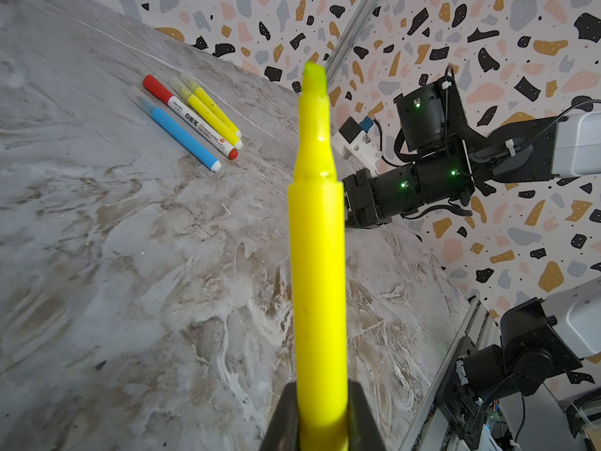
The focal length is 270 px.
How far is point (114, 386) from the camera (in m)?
0.17
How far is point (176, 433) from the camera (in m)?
0.17
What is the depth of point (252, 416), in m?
0.21
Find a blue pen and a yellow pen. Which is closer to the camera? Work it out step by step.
Blue pen: pixel (156, 112), depth ≈ 32.8 cm
Yellow pen: pixel (317, 193), depth ≈ 6.3 cm
Compare the depths: 6.3 < 32.8
Answer: yellow pen
